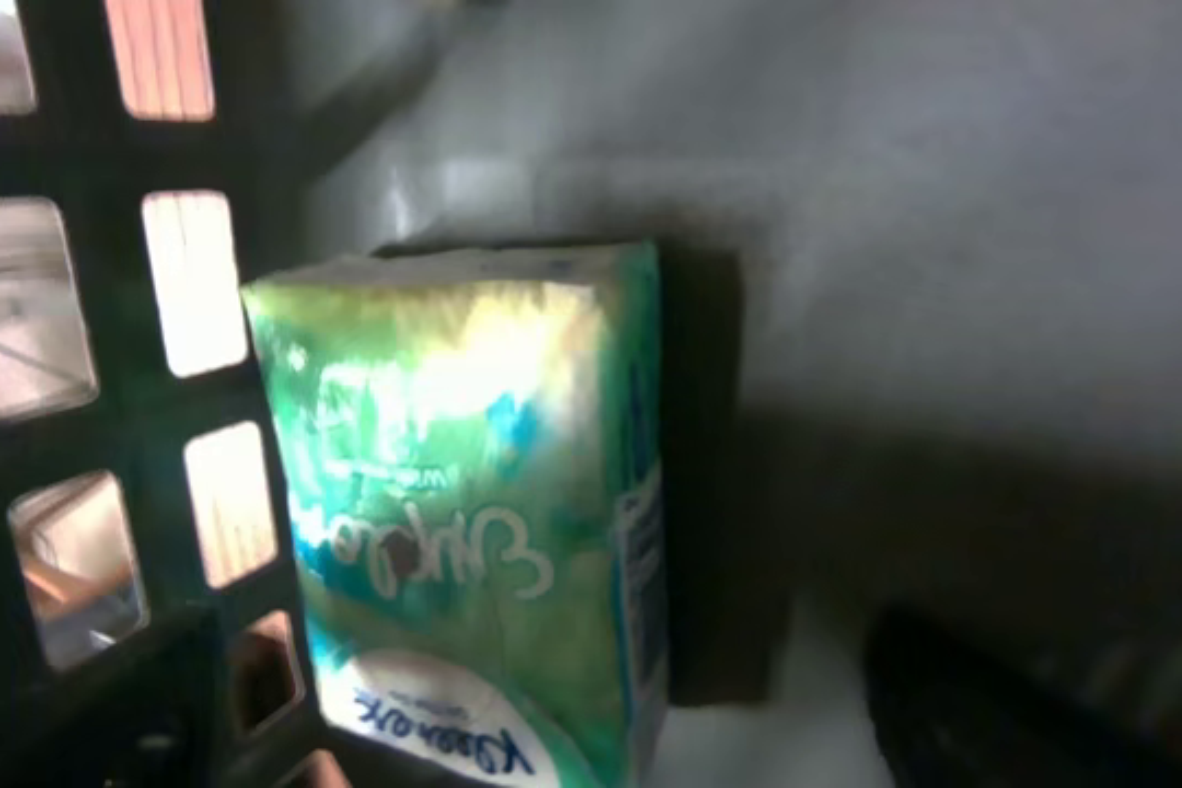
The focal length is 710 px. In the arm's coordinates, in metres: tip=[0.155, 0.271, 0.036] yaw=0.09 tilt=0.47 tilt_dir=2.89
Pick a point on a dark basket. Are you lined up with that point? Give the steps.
Dark basket: at (77, 438)
Where the gripper would land: (534, 646)
Offset right in the image ≈ -0.056 m
Offset up in the image ≈ 0.027 m
Image right, in the arm's axes = (cos(yaw), sin(yaw)) = (cos(0.09), sin(0.09)) = (0.996, 0.090)
Image up, in the arm's axes = (-sin(yaw), cos(yaw)) = (-0.090, 0.996)
Move = offset right × image right + offset up × image up = -0.056 × (0.996, 0.090) + 0.027 × (-0.090, 0.996) = (-0.058, 0.022) m
New position = tip + move = (0.155, 0.271) + (-0.058, 0.022) = (0.097, 0.293) m
Distance to move = √((-0.058)² + 0.022²) = 0.062 m
Lined up (within 0.02 m)? 0.062 ≥ 0.02, so no
